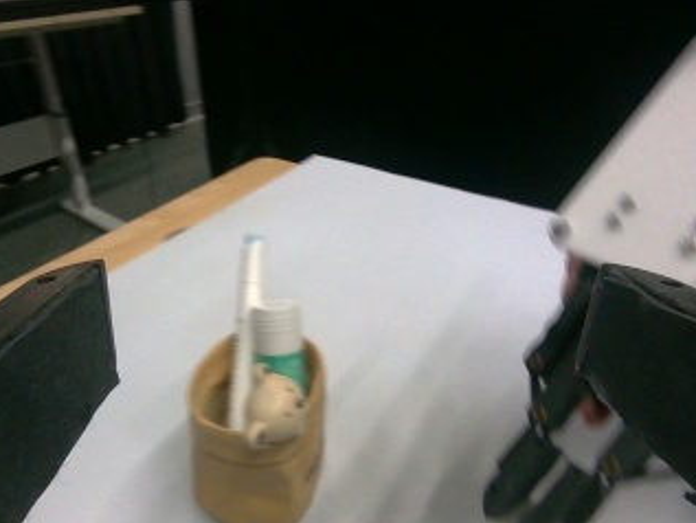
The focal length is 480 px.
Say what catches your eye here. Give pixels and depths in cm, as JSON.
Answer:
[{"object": "cup", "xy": [257, 460], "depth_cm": 21.4}]

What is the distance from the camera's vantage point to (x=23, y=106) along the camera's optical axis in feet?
5.696

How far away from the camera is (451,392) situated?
340 millimetres

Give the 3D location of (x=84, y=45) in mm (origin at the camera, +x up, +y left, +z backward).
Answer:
(968, 1177, -2015)

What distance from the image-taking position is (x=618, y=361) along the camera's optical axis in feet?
0.279

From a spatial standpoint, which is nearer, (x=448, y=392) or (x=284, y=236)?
(x=448, y=392)

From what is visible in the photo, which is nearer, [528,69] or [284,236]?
[284,236]

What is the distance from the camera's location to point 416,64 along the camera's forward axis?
120.0 centimetres

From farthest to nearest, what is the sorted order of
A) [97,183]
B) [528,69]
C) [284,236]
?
1. [97,183]
2. [528,69]
3. [284,236]

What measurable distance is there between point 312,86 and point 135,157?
51.42 inches

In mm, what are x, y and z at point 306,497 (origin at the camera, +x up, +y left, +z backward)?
(-122, 22, -245)

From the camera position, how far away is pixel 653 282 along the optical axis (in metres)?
0.082

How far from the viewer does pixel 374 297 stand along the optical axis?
42.3 cm

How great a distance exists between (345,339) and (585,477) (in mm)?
210

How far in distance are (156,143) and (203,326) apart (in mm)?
2347

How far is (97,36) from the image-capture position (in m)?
2.055

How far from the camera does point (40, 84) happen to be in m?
1.500

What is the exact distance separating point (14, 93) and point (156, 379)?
1916 millimetres
